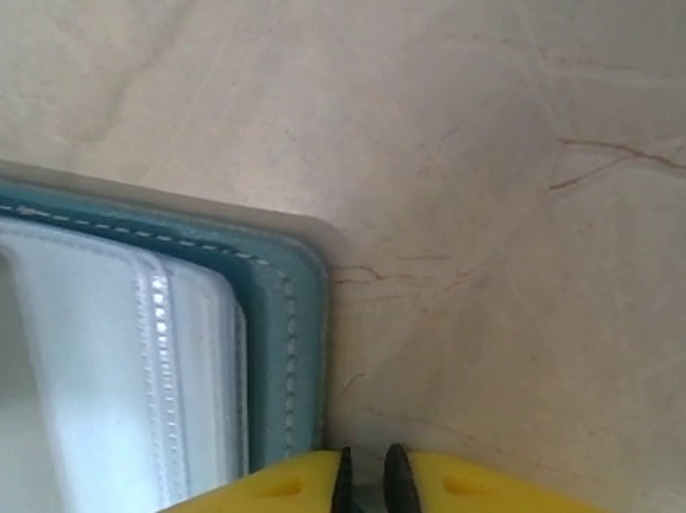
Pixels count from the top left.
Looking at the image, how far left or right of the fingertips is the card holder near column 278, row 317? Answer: Left: 1.2cm
